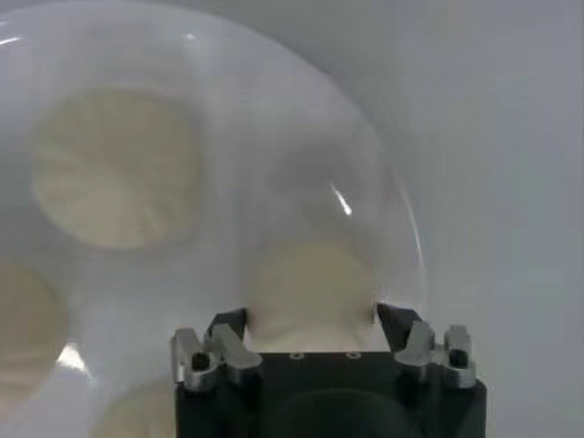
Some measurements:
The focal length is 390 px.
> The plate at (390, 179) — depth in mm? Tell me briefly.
That's 232 mm.
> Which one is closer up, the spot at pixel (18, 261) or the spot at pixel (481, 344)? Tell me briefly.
The nearer one is the spot at pixel (18, 261).
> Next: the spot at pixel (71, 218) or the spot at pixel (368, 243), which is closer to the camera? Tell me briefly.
The spot at pixel (71, 218) is nearer.
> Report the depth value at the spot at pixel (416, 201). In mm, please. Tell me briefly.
About 265 mm.
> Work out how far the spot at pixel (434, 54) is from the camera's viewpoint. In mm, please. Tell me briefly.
Depth: 267 mm.
